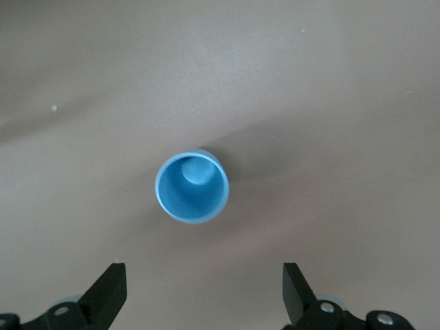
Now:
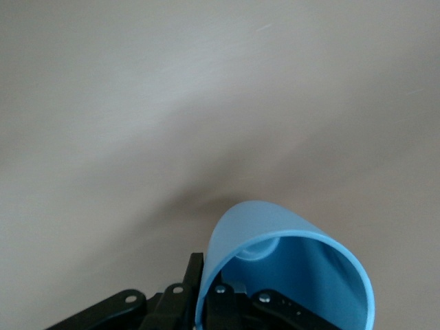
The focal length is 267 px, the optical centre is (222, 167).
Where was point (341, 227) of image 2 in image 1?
[339, 185]
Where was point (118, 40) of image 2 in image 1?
[203, 20]
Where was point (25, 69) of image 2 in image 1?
[138, 32]
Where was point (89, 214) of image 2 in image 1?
[159, 140]
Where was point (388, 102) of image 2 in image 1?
[390, 94]
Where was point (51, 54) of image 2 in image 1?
[157, 24]
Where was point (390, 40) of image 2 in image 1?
[398, 47]
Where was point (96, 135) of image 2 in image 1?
[175, 84]
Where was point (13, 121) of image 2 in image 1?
[123, 66]
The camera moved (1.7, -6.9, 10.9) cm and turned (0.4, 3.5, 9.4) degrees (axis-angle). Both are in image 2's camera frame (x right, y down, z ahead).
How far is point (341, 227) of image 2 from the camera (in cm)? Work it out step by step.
Match in image 1: (339, 185)
Lens distortion: small
Corrected for the turn = (339, 185) rotated by (-0.4, -3.5, -9.4) degrees = (322, 169)
Shift in y = 169 - 227 = -58 px
Pixels from centre = 169 - 167 = 2 px
Depth = (focal length * move down - pixels from centre * move ahead) / shift = (267 * (-6.9) - 2 * 10.9) / (-58) = (-1842.3 - 21.8) / (-58) = -1864.1 / (-58) = 32.1 cm
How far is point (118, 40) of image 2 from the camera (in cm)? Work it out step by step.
Match in image 1: (203, 20)
Lens distortion: small
Corrected for the turn = (203, 20) rotated by (-0.4, -3.5, -9.4) degrees = (163, 28)
Shift in x = 163 - 118 = 45 px
Pixels from centre = 163 - 222 = -59 px
Depth = (focal length * move right - pixels from centre * move ahead) / shift = (267 * 1.7 - (-59) * 10.9) / 45 = (453.9 - (-643.1)) / 45 = 1097 / 45 = 24.4 cm
